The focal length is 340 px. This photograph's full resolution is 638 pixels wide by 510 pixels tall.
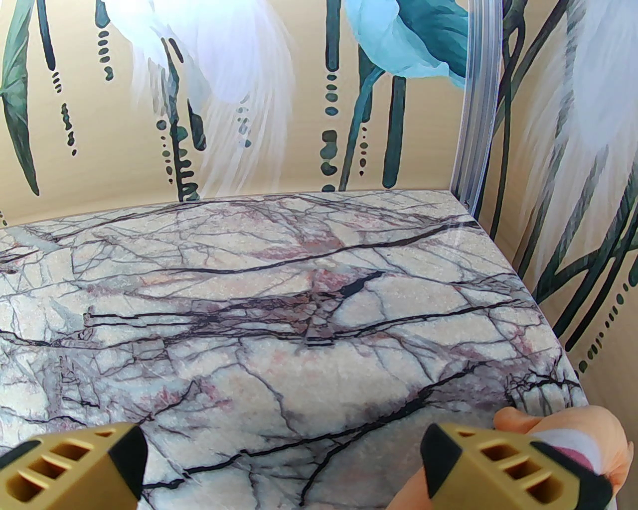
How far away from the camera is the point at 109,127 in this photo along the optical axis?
376mm

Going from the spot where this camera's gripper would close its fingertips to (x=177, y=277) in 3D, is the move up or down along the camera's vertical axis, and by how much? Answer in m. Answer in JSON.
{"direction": "up", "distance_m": 0.031}

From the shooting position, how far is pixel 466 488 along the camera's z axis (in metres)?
0.049

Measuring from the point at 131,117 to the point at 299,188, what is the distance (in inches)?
9.83

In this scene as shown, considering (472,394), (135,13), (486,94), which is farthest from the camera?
(486,94)

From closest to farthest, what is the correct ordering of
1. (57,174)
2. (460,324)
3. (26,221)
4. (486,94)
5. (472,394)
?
(472,394) → (460,324) → (486,94) → (57,174) → (26,221)

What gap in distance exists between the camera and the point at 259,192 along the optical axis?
0.450m

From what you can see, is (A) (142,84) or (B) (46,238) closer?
(A) (142,84)

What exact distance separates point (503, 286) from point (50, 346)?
42.6 cm

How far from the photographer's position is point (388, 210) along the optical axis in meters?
0.383

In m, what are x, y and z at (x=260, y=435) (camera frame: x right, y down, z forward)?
(-0.017, 0.108, 0.184)

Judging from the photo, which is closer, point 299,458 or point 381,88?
point 299,458

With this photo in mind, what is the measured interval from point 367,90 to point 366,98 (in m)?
0.011

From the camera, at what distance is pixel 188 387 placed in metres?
0.212

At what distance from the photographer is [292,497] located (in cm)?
15.1

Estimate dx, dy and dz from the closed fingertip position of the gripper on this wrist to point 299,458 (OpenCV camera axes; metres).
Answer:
(0.005, 0.069, 0.081)

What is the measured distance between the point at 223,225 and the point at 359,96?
0.760 feet

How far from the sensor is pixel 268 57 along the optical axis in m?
0.344

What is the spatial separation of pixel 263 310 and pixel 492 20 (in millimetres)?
453

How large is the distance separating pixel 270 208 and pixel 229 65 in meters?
0.185

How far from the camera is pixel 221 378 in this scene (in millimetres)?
218

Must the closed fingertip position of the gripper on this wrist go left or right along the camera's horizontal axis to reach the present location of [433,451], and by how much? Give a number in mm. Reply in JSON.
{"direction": "right", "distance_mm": 36}

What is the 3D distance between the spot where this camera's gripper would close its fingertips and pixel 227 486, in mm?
112

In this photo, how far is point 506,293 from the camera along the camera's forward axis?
265 mm

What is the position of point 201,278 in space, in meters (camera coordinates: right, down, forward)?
(-0.079, 0.018, 0.301)

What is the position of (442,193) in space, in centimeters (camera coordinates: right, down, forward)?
(21.1, -8.8, 41.7)

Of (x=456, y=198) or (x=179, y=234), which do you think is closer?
(x=179, y=234)
